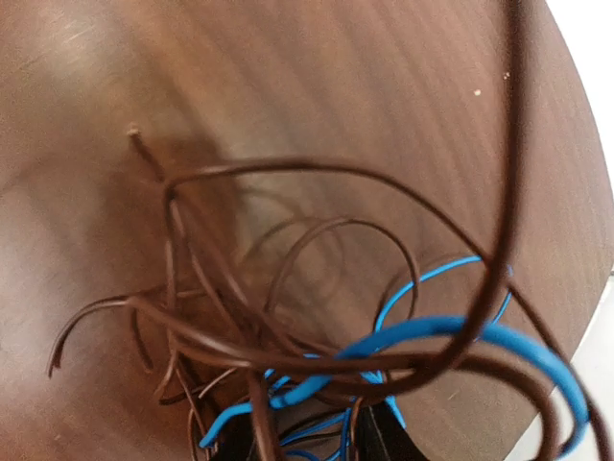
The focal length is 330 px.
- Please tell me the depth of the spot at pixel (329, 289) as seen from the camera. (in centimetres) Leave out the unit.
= 10.3
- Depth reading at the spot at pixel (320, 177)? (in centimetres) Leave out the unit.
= 10.0
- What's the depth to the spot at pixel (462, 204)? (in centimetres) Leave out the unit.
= 12.4
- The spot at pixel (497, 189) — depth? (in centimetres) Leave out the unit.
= 13.4
